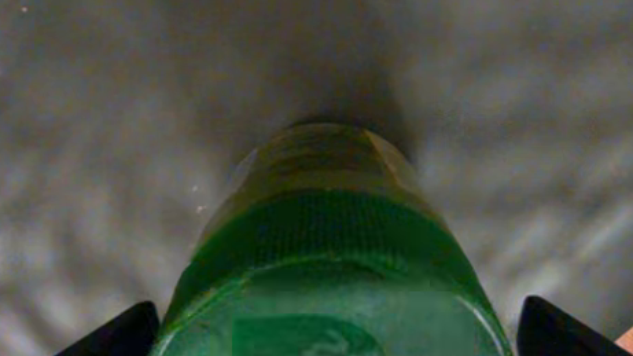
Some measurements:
Q: Is it the spot at (614, 272) or the translucent green bottle near (330, 316) that's closer to the camera?
A: translucent green bottle near (330, 316)
Q: What distance is there between the spot at (179, 193) and the translucent green bottle near (330, 316) (centimeters)? Number only.
A: 9.7
Q: I need the actual distance from the spot at (272, 61) to the spot at (581, 10), not the on-screen one. Use centimeters. Number only.
A: 9.5
Q: Depth to the spot at (581, 10), please. Use centimeters. Number only.
A: 12.9
